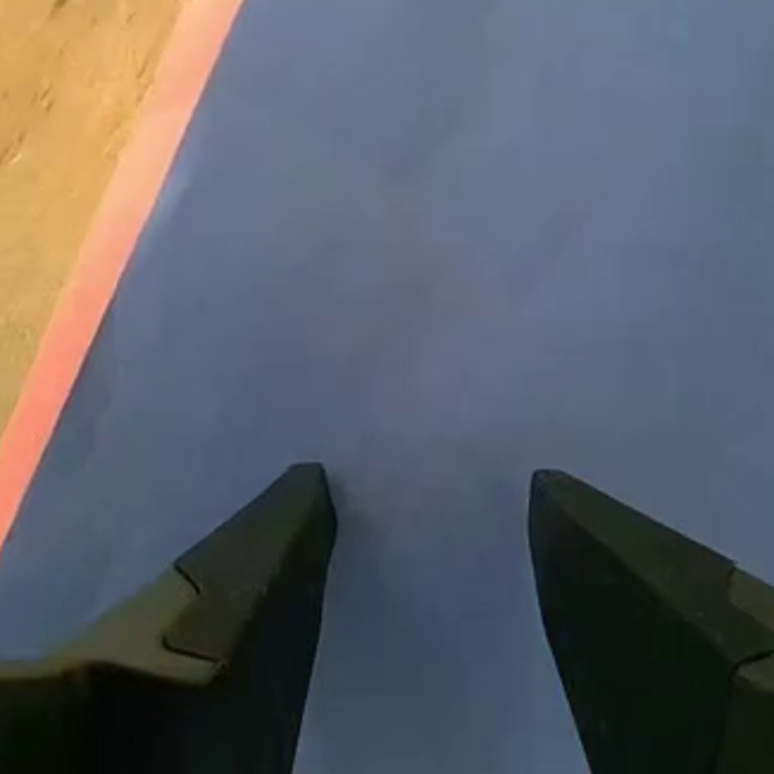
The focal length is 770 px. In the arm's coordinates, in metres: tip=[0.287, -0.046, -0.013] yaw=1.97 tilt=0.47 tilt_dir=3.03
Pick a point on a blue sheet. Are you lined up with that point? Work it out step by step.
Blue sheet: at (634, 208)
Where the gripper would land: (419, 504)
Error right in the picture ≈ 0.033 m
Error up in the picture ≈ 0.044 m
Picture right, in the arm's axes = (cos(yaw), sin(yaw)) = (cos(1.97), sin(1.97)) = (-0.389, 0.921)
Picture up, in the arm's axes = (-sin(yaw), cos(yaw)) = (-0.921, -0.389)
Move = error right · picture right + error up · picture up = 0.033 · (-0.389, 0.921) + 0.044 · (-0.921, -0.389) = (-0.053, 0.013) m
New position = tip + move = (0.287, -0.046) + (-0.053, 0.013) = (0.234, -0.033) m
Distance to move = √((-0.053)² + 0.013²) = 0.055 m
Lined up (within 0.02 m)? 0.055 ≥ 0.02, so no
